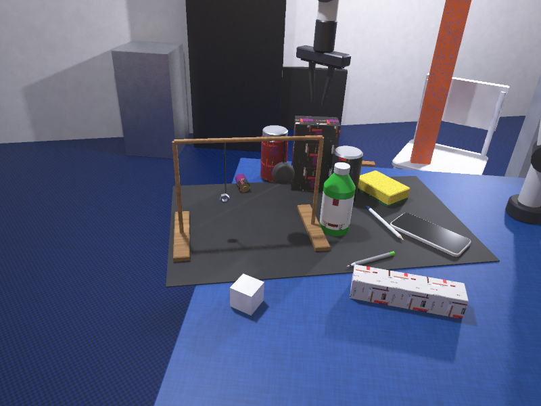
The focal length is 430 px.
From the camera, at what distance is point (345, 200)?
2.738 ft

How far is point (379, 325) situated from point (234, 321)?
229 mm

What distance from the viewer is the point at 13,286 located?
2012 millimetres

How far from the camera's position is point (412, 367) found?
0.605m

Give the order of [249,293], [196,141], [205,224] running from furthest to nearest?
[205,224]
[196,141]
[249,293]

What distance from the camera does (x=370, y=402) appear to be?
21.88 inches

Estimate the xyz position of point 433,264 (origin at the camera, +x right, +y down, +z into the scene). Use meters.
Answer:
(0.307, 0.117, 0.806)

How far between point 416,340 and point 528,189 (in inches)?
19.90

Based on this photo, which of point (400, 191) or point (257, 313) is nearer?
point (257, 313)

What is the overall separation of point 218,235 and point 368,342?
1.200 ft

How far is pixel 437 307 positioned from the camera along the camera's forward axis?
689 millimetres

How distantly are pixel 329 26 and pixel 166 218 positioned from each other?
181.1cm

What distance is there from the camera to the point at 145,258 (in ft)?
7.306

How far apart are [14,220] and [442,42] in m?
2.486

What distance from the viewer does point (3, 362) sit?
1.650m

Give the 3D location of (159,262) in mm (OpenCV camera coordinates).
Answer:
(-572, 306, 2208)

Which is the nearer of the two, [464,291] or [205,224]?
[464,291]

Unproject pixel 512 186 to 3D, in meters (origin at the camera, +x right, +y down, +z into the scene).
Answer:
(0.627, -0.043, 1.104)

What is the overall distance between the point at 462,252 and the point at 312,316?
35.5 cm

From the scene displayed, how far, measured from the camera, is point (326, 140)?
968 mm

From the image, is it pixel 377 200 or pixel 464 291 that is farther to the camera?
pixel 377 200

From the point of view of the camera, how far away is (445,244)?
85.0 centimetres

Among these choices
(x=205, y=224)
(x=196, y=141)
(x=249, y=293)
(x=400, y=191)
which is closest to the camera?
(x=249, y=293)
